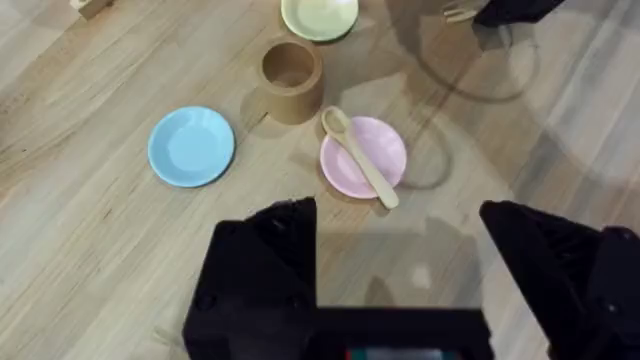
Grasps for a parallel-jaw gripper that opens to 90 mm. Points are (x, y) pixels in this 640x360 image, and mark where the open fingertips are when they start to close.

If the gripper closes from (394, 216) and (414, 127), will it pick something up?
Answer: No

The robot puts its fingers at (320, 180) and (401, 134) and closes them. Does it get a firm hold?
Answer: Yes

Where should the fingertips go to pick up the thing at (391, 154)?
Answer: [[346, 202], [371, 115]]

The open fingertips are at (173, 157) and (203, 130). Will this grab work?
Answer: No

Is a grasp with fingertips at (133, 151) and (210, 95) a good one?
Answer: No

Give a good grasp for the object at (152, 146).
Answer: [[155, 180], [230, 118]]

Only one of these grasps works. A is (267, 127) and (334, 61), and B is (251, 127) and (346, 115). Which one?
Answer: A

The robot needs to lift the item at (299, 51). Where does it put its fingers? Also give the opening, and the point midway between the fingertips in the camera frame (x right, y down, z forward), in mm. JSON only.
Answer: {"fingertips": [[247, 89], [333, 78]], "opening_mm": 79, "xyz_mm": [-24, -92, 335]}

